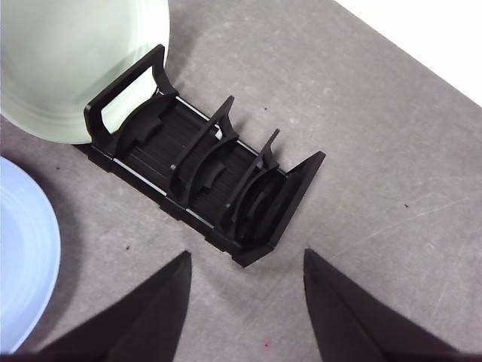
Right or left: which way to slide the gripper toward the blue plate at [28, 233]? Left, as far as I can tell.
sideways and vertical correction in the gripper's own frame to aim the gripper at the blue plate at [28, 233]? It's 18.1 cm left and 7.1 cm down.
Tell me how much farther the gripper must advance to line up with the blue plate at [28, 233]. Approximately 14.4 cm.
